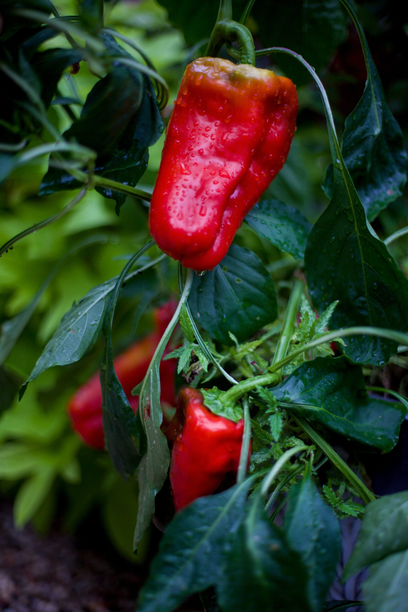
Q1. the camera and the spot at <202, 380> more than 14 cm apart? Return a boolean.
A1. true

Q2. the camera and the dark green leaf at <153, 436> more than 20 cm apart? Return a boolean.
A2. true

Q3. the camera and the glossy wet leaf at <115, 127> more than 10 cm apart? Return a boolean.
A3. true

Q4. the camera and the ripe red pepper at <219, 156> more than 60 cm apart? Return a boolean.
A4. false

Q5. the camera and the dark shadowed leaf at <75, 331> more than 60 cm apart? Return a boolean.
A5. false

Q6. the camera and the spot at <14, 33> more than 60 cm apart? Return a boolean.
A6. false

